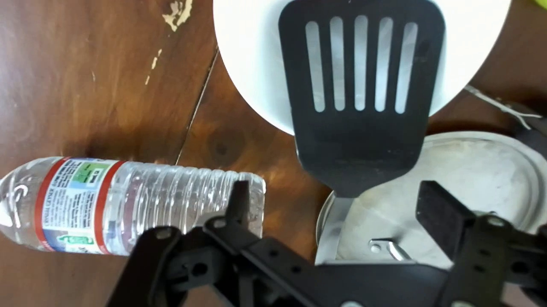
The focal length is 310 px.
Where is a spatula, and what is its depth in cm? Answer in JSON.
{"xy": [360, 141], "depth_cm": 16.6}
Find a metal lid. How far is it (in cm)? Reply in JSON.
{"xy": [485, 166], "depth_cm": 23.2}
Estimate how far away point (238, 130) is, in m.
0.222
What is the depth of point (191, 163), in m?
0.239
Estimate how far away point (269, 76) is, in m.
0.171
